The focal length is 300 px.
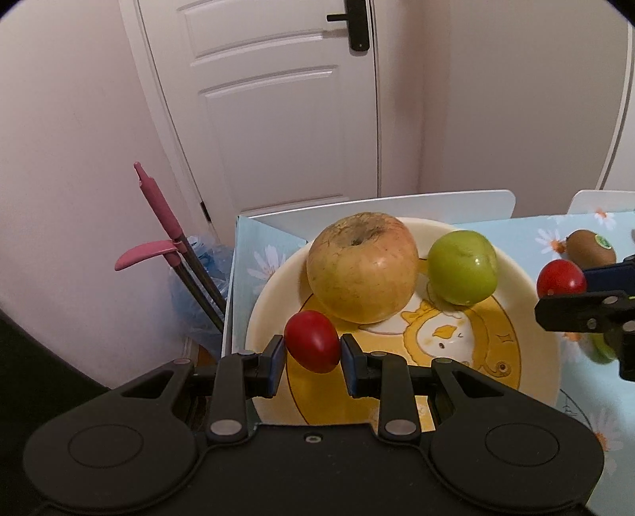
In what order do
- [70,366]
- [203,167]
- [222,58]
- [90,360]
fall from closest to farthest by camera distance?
1. [70,366]
2. [90,360]
3. [222,58]
4. [203,167]

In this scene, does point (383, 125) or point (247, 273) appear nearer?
point (247, 273)

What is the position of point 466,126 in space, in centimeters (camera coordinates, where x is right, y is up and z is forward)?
(46.0, 44.6, 72.1)

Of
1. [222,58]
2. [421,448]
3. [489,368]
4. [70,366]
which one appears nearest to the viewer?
[421,448]

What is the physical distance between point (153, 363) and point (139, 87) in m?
0.937

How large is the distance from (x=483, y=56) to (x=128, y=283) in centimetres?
113.6

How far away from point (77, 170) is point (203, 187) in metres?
0.656

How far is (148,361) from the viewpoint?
752 mm

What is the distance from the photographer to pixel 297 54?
2.602 feet

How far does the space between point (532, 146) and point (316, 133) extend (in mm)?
766

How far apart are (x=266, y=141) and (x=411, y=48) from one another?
65.1 centimetres

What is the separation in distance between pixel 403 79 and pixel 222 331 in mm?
1012

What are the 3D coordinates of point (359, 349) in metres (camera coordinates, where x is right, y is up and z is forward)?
(0.019, -0.031, 0.121)

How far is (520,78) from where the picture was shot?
414 mm

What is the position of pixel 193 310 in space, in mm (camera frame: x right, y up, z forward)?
(-333, -98, 776)

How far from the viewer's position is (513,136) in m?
0.524

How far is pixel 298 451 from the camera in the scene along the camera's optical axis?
0.179 ft

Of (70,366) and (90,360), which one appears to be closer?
(70,366)

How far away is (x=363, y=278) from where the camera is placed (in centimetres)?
16.0

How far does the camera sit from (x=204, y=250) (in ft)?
2.472

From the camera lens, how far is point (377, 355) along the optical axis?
0.108 m

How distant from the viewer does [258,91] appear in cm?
88.1

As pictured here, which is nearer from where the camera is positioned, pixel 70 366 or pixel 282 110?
pixel 70 366
